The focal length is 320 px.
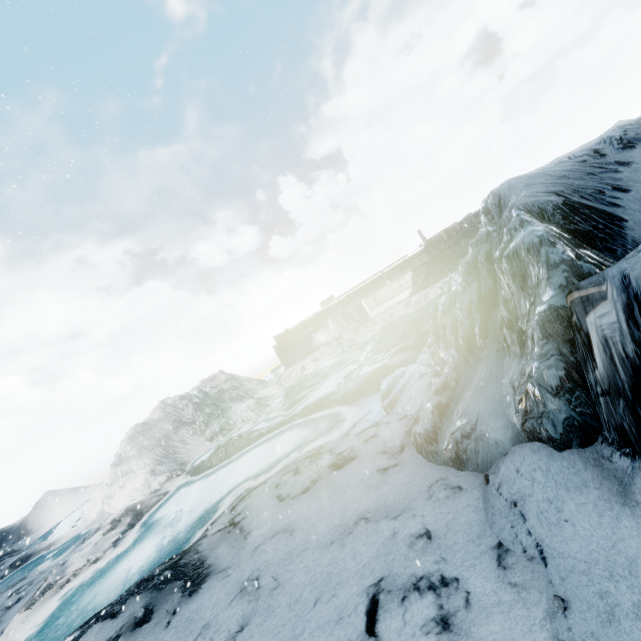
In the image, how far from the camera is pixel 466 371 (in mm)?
8094

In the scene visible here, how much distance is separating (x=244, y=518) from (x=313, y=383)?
16584 millimetres

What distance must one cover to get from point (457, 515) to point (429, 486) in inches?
50.6

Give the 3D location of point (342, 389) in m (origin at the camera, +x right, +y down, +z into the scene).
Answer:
(1.33, 4.22, 19.73)

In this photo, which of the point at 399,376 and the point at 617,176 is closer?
the point at 617,176

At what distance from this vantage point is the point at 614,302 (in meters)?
3.90

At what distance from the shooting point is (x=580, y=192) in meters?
7.39

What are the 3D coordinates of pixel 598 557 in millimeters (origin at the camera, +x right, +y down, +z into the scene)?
(3430, 2923, 3955)

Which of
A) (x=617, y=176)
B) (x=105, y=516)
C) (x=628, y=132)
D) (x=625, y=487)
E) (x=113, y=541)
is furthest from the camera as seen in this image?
(x=105, y=516)

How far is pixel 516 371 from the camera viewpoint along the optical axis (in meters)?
6.54

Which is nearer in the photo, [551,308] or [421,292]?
[551,308]

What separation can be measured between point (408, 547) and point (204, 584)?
243 inches

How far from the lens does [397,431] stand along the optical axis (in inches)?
409

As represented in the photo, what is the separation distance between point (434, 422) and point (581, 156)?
27.5 ft

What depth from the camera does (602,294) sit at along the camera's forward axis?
4.07 metres

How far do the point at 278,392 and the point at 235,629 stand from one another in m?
28.2

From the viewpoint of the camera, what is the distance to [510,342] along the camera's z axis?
6.98 m

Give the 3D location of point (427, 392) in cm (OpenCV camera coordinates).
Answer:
(363, 244, 1091)

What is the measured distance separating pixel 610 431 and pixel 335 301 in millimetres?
40881

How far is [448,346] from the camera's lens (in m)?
8.98

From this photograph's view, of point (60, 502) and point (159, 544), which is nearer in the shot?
point (159, 544)

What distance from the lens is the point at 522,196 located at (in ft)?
25.5

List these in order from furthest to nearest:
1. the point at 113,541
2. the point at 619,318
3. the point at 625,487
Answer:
the point at 113,541 → the point at 625,487 → the point at 619,318
